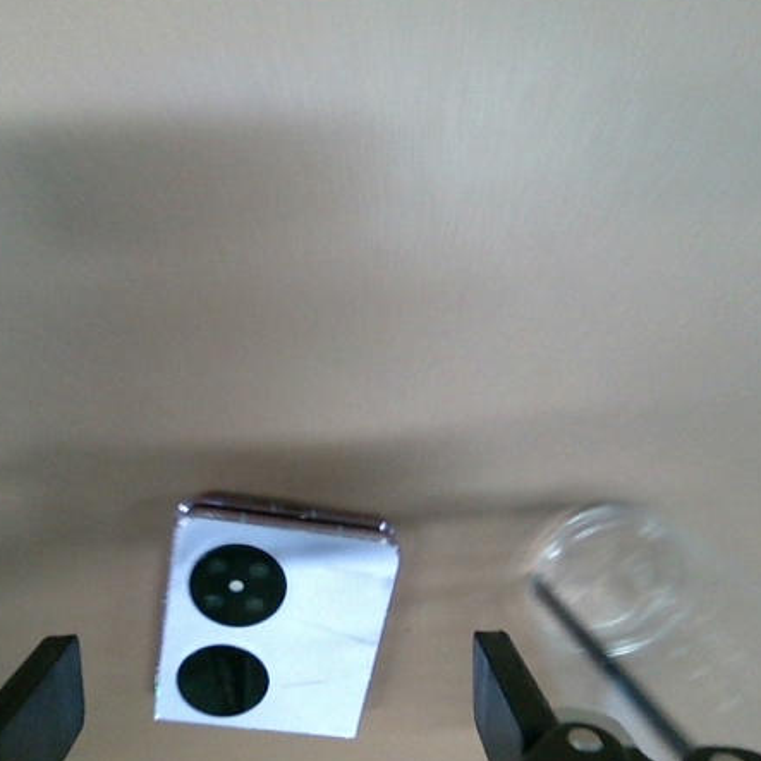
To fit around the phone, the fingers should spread 7.8 cm.
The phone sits 23.8 cm from the camera.
